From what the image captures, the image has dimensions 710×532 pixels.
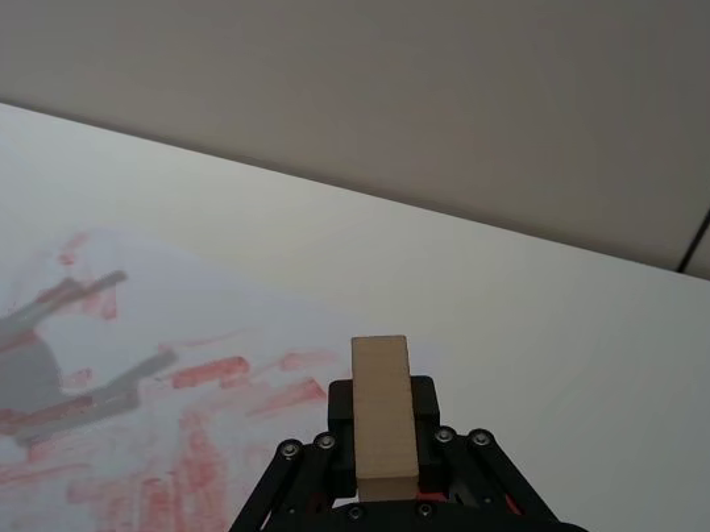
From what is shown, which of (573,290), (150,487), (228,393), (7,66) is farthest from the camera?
(7,66)

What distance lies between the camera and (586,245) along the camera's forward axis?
1.208 ft

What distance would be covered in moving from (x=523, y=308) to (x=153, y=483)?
234mm

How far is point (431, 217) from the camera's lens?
1.316 feet

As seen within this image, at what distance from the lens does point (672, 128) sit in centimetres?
29.5

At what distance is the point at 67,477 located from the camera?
277mm

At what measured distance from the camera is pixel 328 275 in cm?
36.2

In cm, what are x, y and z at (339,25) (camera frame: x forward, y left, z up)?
(35.5, 1.1, 16.6)

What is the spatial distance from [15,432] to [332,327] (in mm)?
191

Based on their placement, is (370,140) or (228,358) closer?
(228,358)

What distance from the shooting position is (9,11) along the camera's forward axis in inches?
19.49

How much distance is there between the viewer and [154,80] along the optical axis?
0.473m

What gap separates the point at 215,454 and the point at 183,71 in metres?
0.330

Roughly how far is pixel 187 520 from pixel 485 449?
176 mm

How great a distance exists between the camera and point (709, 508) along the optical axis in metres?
0.237

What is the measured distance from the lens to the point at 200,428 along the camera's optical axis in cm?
28.5

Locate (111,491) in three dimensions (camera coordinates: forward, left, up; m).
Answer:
(0.267, 0.124, -0.115)

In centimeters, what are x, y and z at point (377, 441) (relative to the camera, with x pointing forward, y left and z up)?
(14.7, -0.6, -5.0)

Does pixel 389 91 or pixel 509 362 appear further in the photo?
pixel 389 91

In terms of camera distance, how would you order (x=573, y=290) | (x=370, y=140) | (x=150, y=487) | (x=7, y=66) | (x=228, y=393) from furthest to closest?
(x=7, y=66), (x=370, y=140), (x=573, y=290), (x=228, y=393), (x=150, y=487)

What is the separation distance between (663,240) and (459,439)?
0.269 metres

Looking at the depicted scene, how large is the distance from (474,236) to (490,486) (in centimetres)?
26.8

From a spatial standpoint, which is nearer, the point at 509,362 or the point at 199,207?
the point at 509,362
